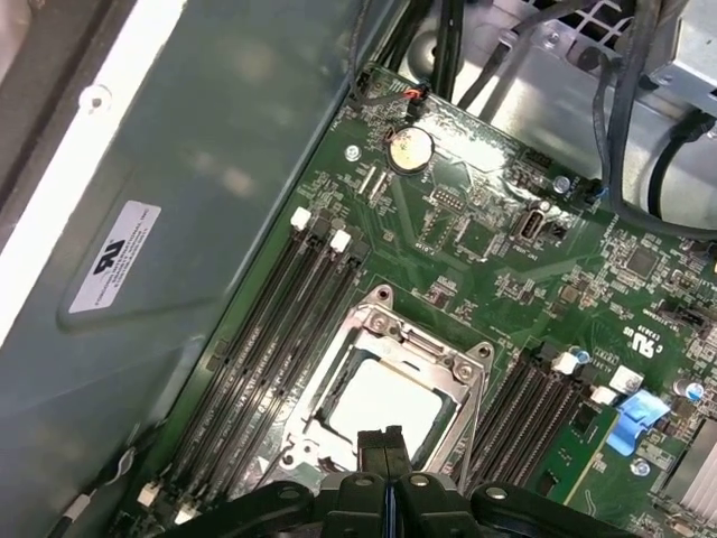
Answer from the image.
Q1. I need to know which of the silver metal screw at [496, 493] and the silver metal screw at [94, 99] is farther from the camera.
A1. the silver metal screw at [496, 493]

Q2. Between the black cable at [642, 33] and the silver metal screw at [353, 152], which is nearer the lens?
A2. the black cable

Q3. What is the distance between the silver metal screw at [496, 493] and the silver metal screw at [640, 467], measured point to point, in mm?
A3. 156 mm

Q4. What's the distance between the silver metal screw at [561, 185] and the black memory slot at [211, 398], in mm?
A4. 198 mm

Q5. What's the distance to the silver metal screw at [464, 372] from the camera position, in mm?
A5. 209 mm

